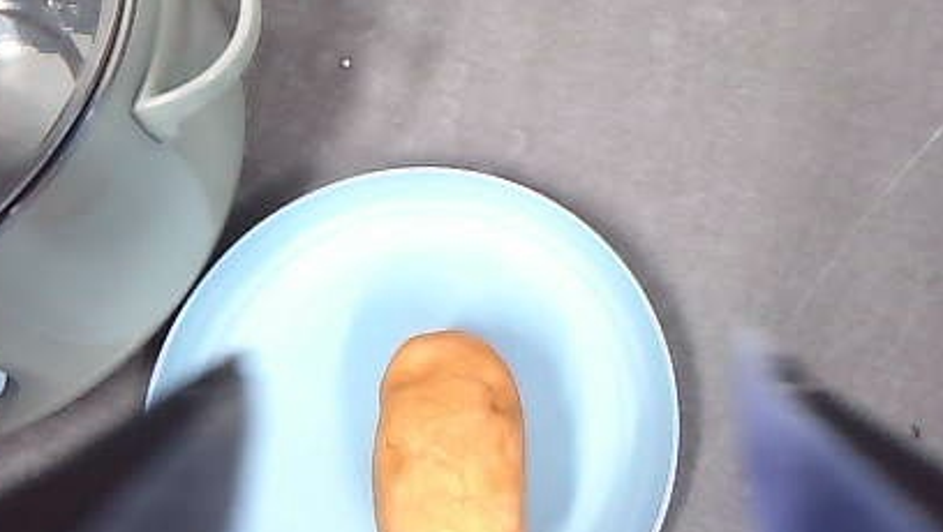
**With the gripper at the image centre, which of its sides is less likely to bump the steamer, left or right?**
right

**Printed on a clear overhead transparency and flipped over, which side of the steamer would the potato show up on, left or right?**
left

